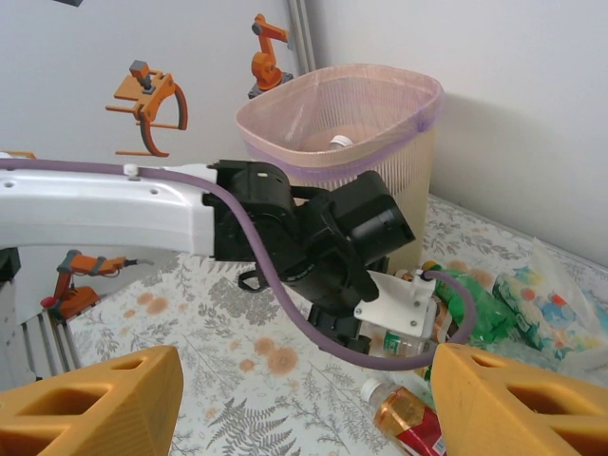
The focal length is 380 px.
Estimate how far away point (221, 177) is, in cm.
30.0
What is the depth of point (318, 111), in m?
0.63
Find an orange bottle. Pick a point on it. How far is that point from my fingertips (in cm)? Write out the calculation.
Where the fingertips would meet: pixel (307, 363), depth: about 9.4 cm
Orange bottle: pixel (404, 418), depth: about 41.4 cm
Ahead = object depth - fingertip depth = 41.4 - 9.4 = 32.0 cm
Right of the fingertips: about 11.0 cm
Down from the fingertips: about 17.9 cm
Distance = sqrt(ahead^2 + right^2 + down^2) = sqrt(32.0^2 + 11.0^2 + 17.9^2) = 38.3 cm
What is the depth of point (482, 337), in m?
0.49
